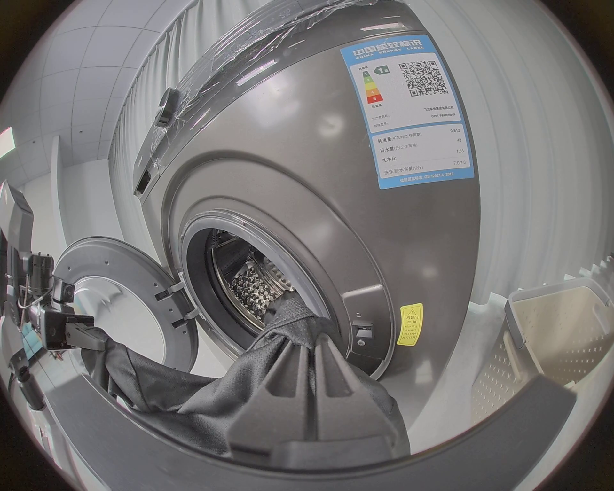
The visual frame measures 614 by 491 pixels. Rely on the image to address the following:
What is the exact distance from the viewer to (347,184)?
11.2 cm

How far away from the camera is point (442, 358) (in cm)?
12.6

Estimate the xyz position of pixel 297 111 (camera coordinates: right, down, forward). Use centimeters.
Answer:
(-0.8, -10.0, 10.4)

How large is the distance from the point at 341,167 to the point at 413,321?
0.475ft

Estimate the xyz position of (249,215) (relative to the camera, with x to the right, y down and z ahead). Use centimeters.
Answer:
(-6.2, -3.1, 17.1)

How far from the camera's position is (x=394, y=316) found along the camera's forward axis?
5.28 inches

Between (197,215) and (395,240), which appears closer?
(395,240)

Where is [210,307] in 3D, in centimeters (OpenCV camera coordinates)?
(-22.5, 14.4, 33.7)

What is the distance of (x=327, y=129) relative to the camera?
102mm

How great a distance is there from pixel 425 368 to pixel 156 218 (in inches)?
20.34

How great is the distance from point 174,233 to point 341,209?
32.6 centimetres

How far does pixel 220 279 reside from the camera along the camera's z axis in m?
0.383

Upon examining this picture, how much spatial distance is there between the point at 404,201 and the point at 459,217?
1.62 inches

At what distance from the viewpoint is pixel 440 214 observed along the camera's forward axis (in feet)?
0.303

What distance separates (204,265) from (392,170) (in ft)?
1.245

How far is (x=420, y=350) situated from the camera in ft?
0.438

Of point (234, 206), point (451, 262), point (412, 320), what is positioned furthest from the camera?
point (234, 206)

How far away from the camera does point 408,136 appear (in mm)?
84

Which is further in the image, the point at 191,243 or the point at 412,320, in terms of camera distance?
the point at 191,243

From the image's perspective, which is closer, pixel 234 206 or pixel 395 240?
pixel 395 240

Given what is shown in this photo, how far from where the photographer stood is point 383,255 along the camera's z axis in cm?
12.1

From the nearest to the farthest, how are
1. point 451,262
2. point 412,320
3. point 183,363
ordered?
point 451,262 → point 412,320 → point 183,363

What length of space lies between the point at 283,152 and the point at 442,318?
198 mm
